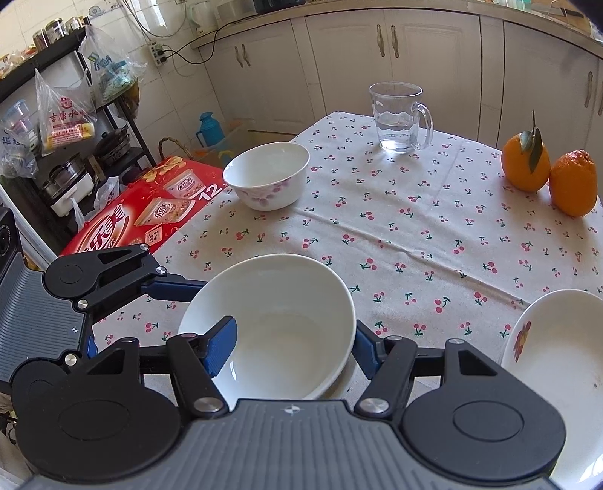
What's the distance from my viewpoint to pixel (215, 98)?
165 centimetres, roughly.
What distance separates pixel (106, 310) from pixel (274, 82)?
Estimated: 153 centimetres.
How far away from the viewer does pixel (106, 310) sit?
15 centimetres, roughly.
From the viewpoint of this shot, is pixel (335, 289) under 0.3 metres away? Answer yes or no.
yes
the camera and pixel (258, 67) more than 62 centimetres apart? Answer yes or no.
yes
